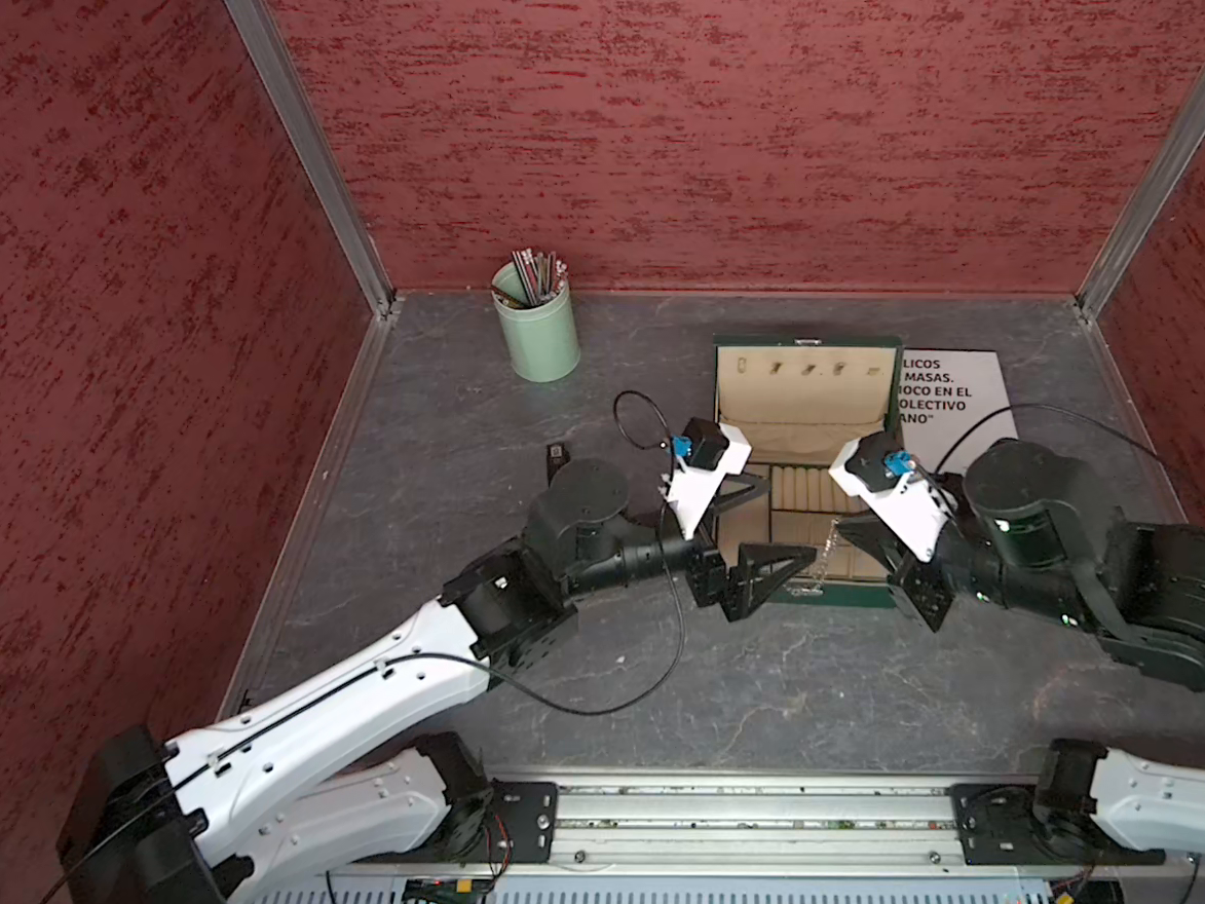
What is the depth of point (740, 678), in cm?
85.0
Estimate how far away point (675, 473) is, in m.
0.581
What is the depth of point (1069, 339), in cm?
118.9
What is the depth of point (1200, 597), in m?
0.404
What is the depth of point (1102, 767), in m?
0.649
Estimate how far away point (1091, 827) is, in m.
0.635
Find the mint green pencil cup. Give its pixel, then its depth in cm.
(542, 340), 105.7 cm
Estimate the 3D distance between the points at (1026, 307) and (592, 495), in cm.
94.6
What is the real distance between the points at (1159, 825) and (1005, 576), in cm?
30.0
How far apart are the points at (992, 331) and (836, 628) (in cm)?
56.7
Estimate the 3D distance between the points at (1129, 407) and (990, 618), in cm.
48.5
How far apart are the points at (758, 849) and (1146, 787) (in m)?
0.364
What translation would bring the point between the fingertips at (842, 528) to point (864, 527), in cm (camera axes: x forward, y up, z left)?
-4.2, 1.0, -0.9
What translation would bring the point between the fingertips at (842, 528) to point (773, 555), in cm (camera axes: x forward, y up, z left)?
-3.8, -1.3, 6.2
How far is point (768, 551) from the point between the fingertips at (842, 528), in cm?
7.5
